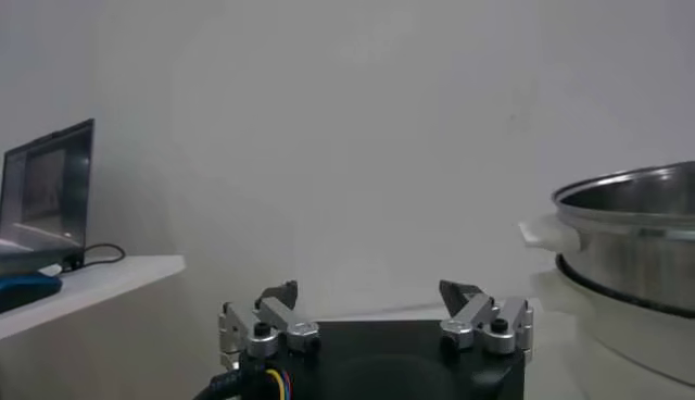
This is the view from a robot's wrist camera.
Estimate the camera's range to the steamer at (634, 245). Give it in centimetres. I'd estimate 26.8 cm.
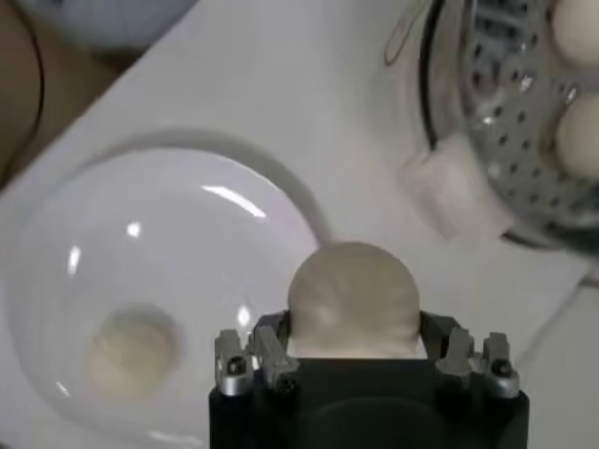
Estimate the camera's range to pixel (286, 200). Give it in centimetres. I'd estimate 43.9 cm.
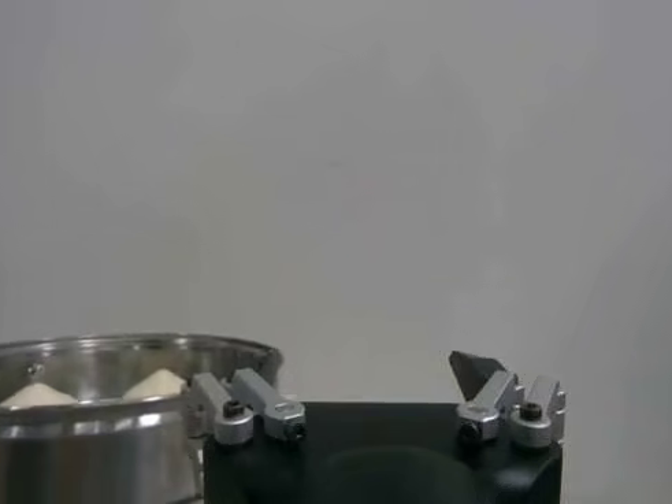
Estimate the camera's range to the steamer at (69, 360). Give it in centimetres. I'd estimate 49.4 cm.
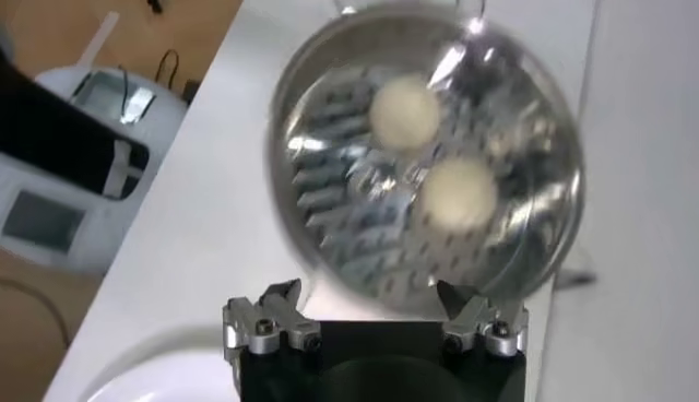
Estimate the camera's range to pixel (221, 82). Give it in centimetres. I'd estimate 52.8 cm.
